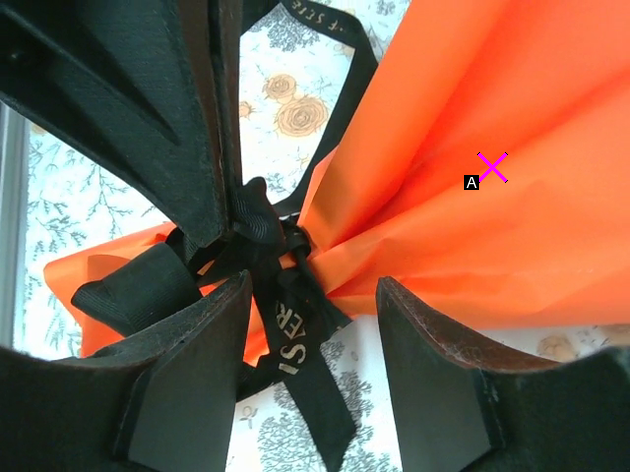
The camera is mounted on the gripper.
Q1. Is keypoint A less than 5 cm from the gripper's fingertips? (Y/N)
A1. N

